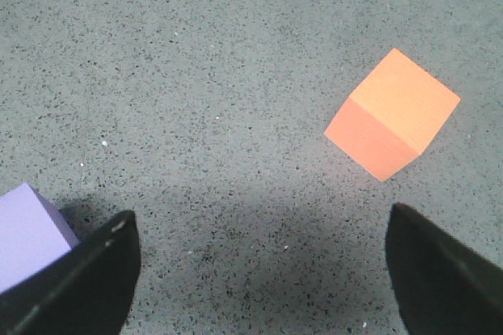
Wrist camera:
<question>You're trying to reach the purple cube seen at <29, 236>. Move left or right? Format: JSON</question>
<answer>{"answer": "left"}</answer>
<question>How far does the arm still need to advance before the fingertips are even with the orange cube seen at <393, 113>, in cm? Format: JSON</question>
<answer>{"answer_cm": 16.3}</answer>
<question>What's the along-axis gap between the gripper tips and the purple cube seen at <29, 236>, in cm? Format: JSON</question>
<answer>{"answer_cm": 7.5}</answer>
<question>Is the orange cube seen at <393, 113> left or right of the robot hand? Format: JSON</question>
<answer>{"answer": "right"}</answer>
